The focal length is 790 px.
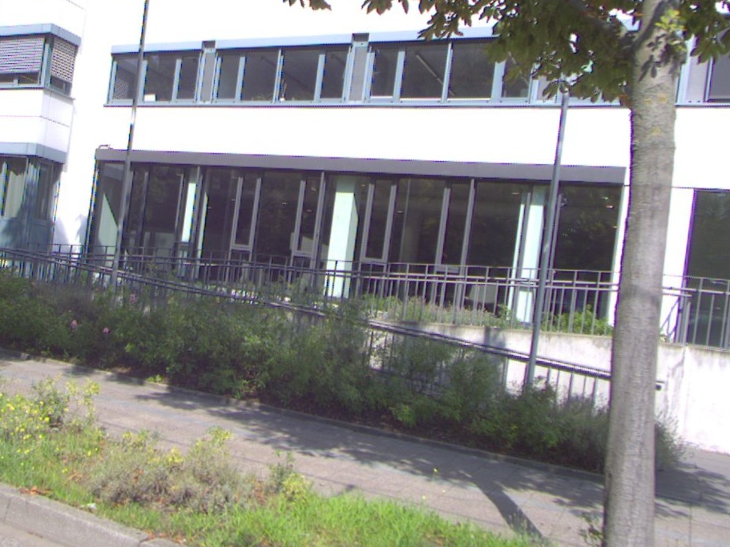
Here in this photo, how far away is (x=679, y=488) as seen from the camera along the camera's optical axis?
8.38 m

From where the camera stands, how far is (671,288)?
4.50 metres

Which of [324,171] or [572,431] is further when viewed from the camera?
[324,171]

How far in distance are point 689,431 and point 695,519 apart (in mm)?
4634

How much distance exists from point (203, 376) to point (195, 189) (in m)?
10.6

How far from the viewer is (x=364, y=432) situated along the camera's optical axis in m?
8.97

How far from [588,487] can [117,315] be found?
617cm

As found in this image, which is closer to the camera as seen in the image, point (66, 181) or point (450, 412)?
point (450, 412)

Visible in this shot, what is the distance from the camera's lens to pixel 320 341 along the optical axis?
9.60 m

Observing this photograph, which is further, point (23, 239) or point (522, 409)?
point (23, 239)

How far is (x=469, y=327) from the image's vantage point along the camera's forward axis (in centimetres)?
1267

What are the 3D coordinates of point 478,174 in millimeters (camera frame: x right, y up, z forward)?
(2229, 1945, 16895)

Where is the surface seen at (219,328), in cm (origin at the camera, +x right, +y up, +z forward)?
(-215, -78, 1150)

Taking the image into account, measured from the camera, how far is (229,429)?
7.99 m

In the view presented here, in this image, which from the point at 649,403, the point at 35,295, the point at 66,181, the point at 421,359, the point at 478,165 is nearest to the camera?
the point at 649,403

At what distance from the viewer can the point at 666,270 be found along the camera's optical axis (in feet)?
14.8

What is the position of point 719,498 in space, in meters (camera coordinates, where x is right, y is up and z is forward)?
(3.30, -2.07, 8.29)

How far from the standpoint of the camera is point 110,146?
20442 millimetres

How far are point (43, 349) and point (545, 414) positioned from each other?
22.7 ft

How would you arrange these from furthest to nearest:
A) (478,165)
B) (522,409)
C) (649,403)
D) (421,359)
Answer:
(478,165)
(421,359)
(522,409)
(649,403)

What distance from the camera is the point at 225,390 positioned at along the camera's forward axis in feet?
32.2

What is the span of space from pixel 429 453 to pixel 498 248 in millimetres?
24877

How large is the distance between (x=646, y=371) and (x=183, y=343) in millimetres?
6804
